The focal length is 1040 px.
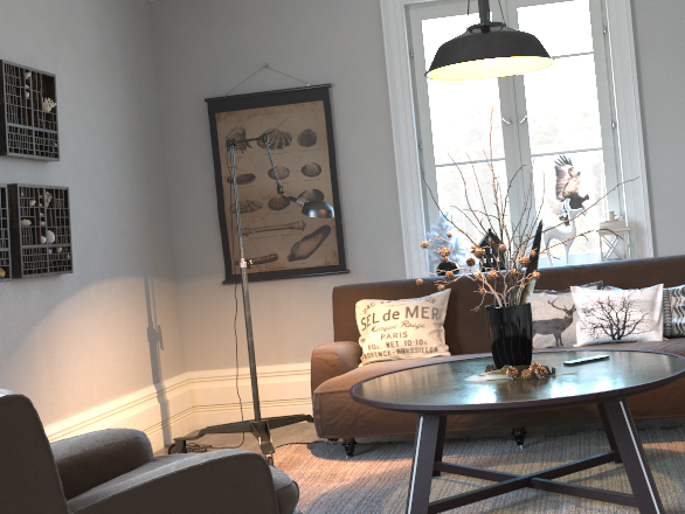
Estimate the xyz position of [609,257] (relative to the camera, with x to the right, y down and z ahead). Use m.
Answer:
(1.50, 0.00, 5.73)

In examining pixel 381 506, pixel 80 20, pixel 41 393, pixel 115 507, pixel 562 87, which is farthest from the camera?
pixel 562 87

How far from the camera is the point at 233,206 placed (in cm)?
633

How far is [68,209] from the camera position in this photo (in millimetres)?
5040

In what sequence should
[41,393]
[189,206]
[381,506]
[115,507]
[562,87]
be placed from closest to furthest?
[115,507], [381,506], [41,393], [562,87], [189,206]

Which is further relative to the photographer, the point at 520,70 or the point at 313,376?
the point at 313,376

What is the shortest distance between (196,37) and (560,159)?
7.64ft

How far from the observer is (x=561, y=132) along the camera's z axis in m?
5.97

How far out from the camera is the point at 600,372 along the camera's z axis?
379 centimetres

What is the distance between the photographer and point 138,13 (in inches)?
247

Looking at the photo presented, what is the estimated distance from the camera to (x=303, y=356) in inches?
249

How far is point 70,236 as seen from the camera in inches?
199

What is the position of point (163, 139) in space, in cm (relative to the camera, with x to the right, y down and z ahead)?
(-110, -72, 646)

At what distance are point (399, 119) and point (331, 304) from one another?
3.87 ft

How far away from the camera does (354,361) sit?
531 centimetres

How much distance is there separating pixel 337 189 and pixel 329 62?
2.52 feet

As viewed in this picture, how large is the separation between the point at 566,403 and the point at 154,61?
4003 mm

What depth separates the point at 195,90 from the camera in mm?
6405

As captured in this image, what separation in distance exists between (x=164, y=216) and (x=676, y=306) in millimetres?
3074

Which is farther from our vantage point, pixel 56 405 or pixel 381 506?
pixel 56 405

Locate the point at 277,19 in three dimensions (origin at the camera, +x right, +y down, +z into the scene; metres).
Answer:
(-0.39, -1.43, 6.28)

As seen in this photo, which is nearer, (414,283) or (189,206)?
(414,283)

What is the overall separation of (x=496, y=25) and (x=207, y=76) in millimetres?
2895
